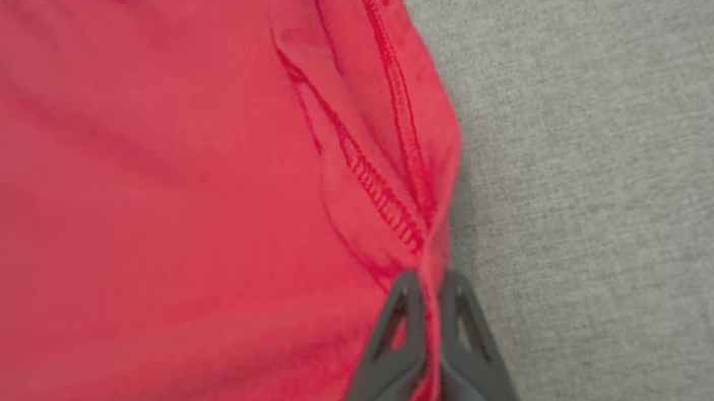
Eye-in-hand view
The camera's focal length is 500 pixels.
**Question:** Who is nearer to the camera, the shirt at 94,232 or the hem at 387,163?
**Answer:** The hem

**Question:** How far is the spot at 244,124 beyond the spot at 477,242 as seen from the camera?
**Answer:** 0.052m

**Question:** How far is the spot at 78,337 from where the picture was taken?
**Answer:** 0.186m

